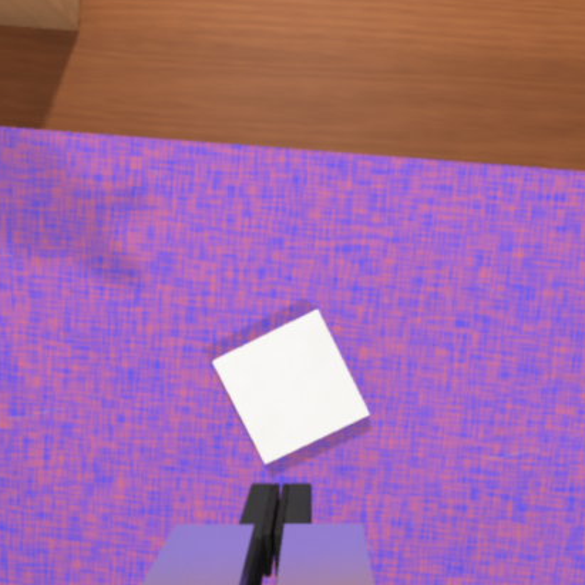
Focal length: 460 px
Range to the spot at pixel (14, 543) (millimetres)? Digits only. 243
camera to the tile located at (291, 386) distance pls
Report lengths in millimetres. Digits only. 221
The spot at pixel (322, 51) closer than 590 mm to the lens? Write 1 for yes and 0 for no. 0
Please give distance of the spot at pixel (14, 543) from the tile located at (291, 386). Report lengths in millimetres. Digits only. 169
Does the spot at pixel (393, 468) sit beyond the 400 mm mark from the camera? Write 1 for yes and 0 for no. 0
